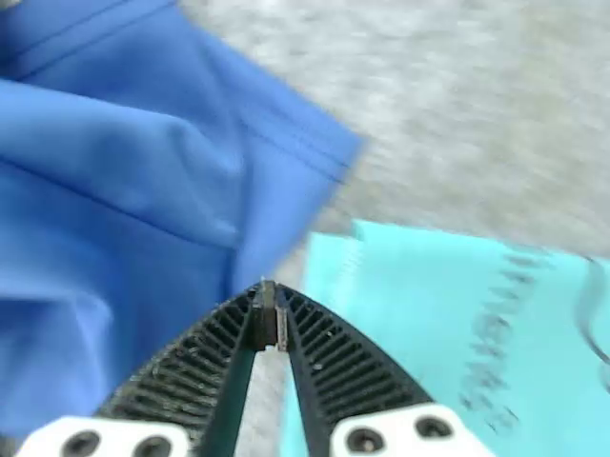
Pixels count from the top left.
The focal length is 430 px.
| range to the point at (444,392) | 18.4 centimeters |
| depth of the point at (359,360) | 9.3 centimeters |
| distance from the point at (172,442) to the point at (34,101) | 8.8 centimeters |
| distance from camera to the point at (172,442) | 7.0 centimeters |
